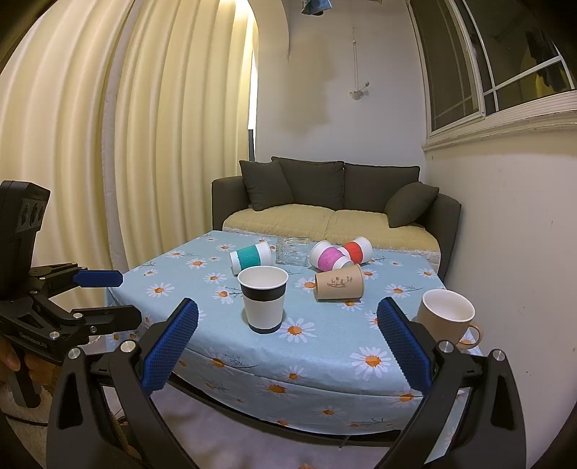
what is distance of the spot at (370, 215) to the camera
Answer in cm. 128.2 centimetres, roughly.
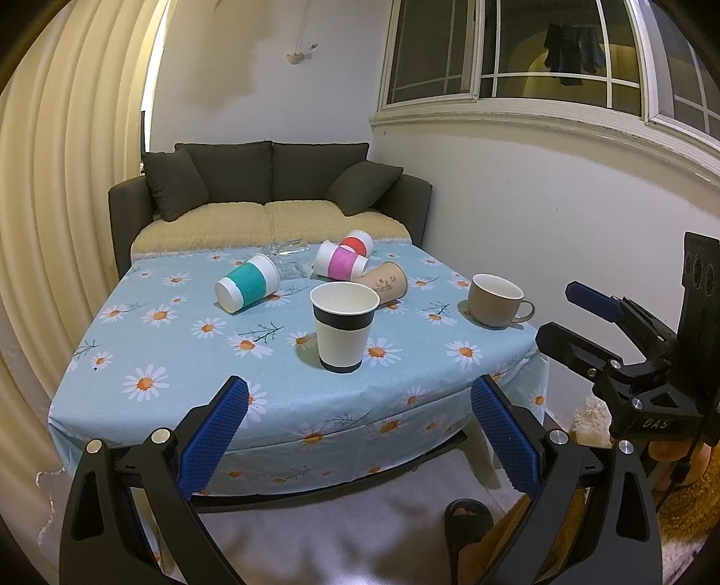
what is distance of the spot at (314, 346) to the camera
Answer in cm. 36.8 centimetres, roughly.
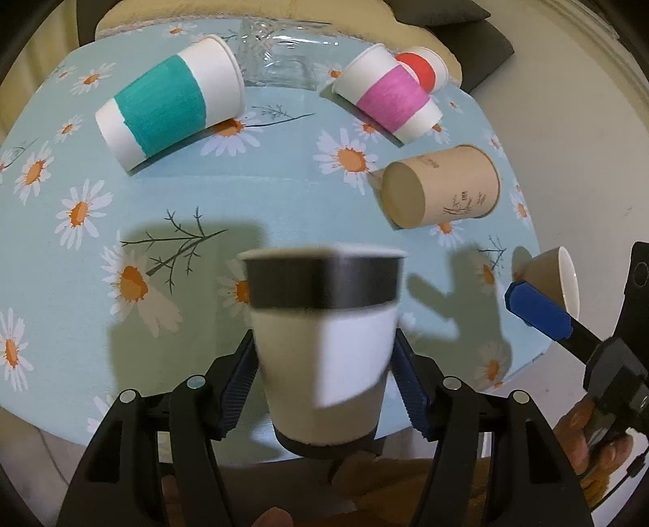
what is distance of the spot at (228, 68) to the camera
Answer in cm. 10.6 centimetres, roughly.
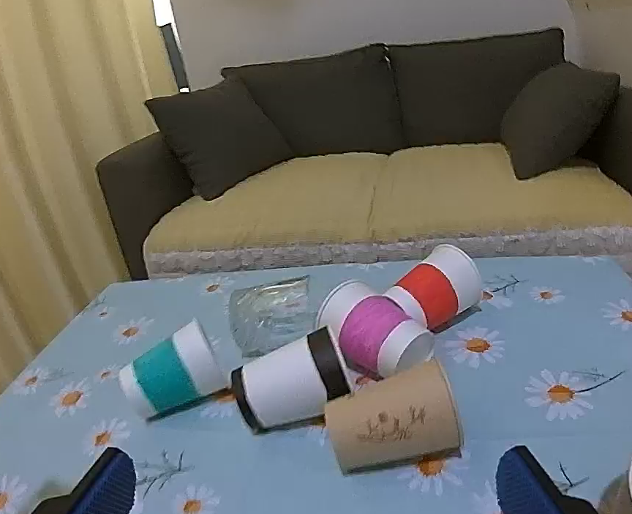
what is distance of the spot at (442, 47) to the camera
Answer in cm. 122.0 centimetres, roughly.
